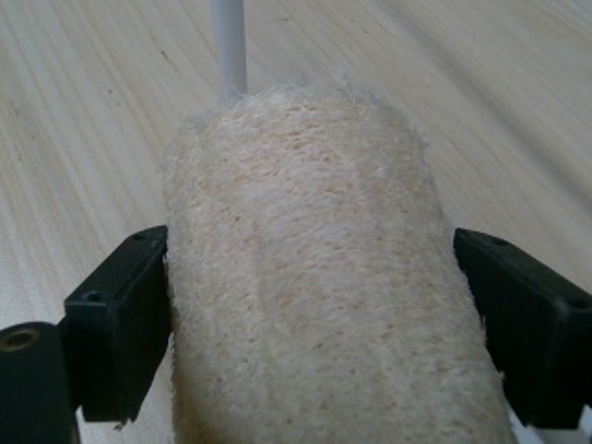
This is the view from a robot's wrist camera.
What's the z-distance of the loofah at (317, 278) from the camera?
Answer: 6.6 centimeters
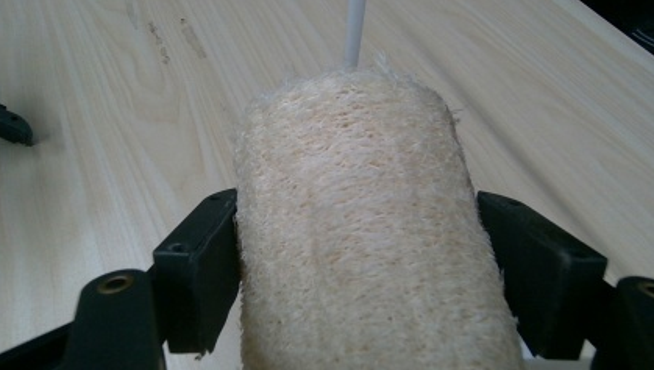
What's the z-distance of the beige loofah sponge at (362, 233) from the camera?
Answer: 6.6 centimeters
